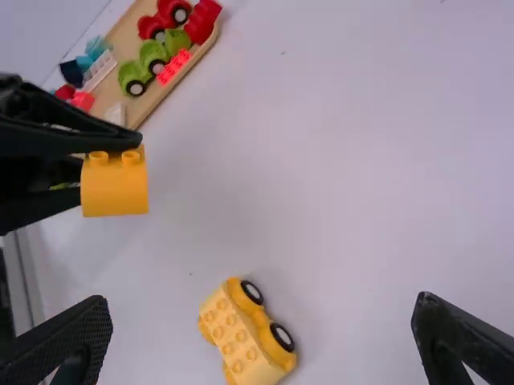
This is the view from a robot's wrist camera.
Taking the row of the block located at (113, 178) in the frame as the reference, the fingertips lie below it.
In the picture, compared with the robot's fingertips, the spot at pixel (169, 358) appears lower.
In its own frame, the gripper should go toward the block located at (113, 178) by 8 centimetres left and 1 centimetre up.
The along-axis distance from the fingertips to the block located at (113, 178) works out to 8 centimetres.
